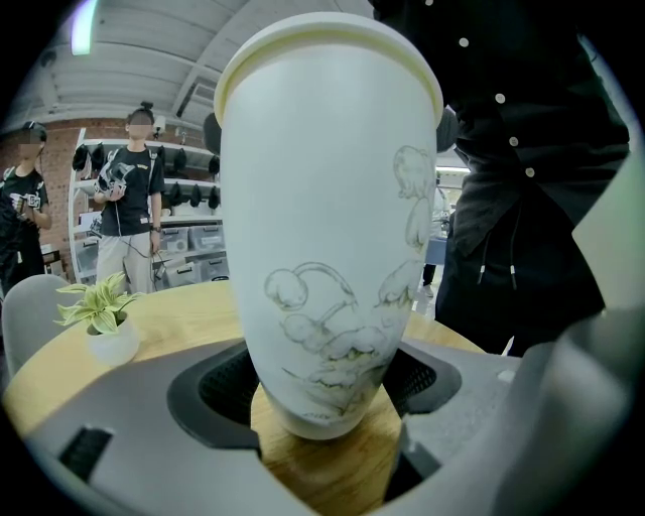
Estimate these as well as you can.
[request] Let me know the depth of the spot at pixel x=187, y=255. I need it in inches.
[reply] It's 57.6in away.
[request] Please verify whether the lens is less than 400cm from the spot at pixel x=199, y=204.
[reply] Yes.
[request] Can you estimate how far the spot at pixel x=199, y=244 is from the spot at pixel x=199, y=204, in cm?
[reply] Around 49.8cm.
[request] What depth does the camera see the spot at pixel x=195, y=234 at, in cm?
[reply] I'd estimate 144.2cm.
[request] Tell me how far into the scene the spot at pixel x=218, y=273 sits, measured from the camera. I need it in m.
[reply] 1.918m from the camera.
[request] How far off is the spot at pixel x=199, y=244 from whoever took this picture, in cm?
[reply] 150.7cm or so.
